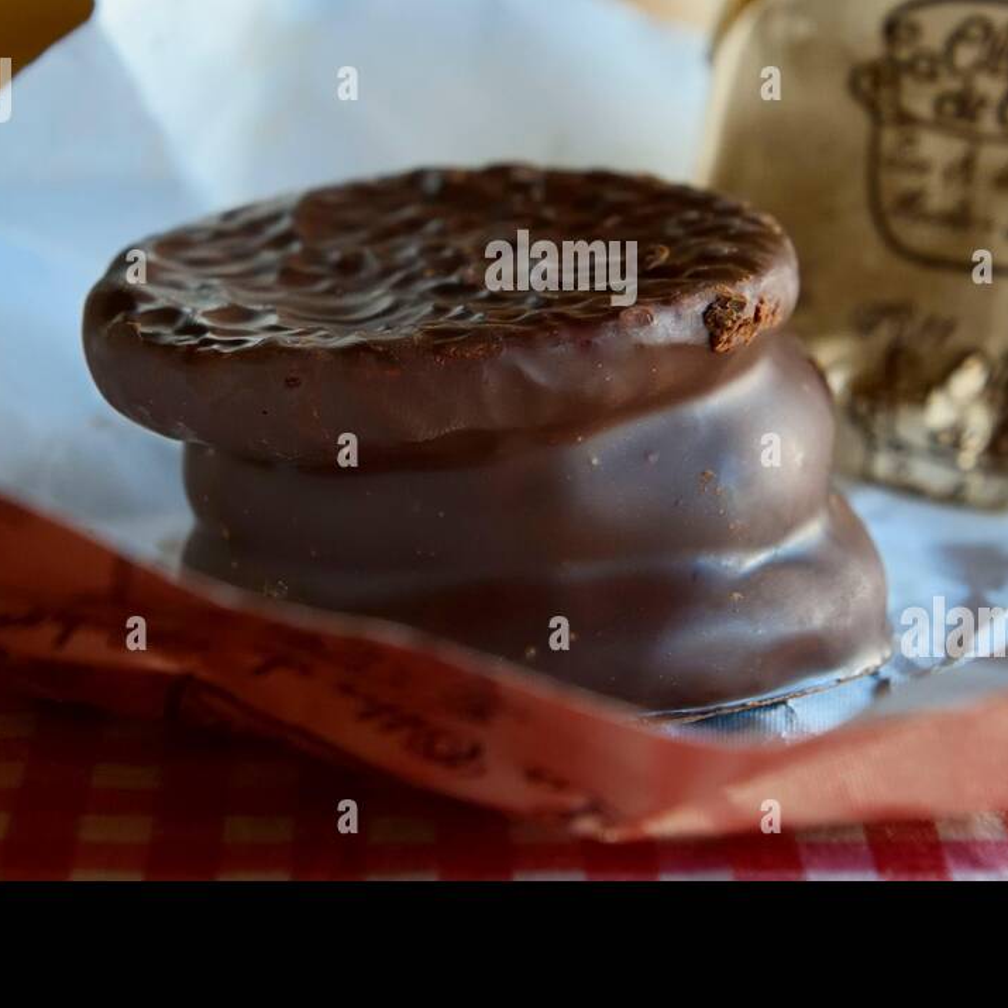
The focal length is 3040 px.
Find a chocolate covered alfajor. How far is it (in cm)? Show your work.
Pixel: (506, 426)
Edges: (95, 288), (874, 557)
Size in pixels = √((874 − 95)² + (557 − 288)²) = 824 px
Actual size ≈ 6.5 cm
Distance = focal length × actual size ÷ size in pixels = 3040 × 6.5 ÷ 824 = 24.0 cm
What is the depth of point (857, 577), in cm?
24.8
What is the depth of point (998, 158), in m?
0.293
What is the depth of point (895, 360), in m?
0.297
